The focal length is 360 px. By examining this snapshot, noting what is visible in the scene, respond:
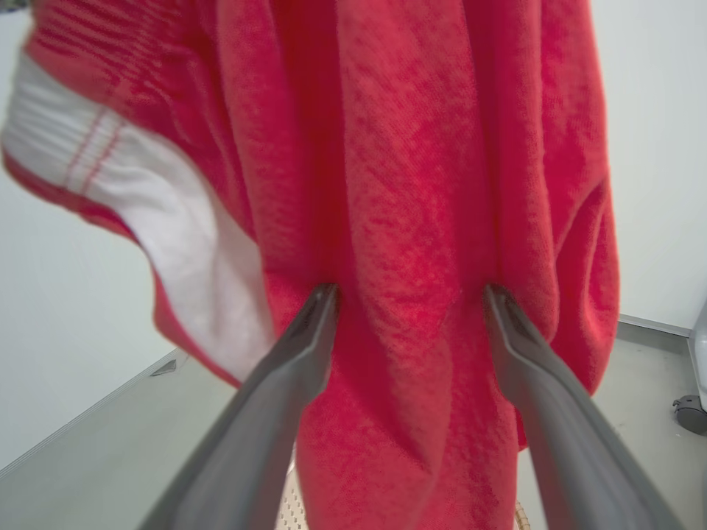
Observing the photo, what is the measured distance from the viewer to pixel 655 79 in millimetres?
504

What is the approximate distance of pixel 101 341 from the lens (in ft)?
2.161

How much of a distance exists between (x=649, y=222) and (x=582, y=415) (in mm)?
731

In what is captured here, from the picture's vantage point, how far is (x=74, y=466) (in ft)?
2.200

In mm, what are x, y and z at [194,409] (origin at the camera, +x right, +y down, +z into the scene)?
(-309, 283, 742)

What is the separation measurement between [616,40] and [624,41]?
0.012 m

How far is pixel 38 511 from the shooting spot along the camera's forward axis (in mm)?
607

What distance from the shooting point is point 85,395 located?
0.663 metres

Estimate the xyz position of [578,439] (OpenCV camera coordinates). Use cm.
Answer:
(4.0, 3.2, 6.0)

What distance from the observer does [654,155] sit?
1.792ft

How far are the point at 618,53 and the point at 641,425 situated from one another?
2.031 ft

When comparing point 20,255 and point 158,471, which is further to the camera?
point 158,471

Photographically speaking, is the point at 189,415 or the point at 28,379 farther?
the point at 189,415

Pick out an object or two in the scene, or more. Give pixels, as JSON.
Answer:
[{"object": "hanging cloth", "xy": [412, 185]}]

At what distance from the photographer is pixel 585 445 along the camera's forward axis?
0.059m

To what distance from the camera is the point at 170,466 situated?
63.9 centimetres

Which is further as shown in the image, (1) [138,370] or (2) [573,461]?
(1) [138,370]

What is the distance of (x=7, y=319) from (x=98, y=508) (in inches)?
12.67
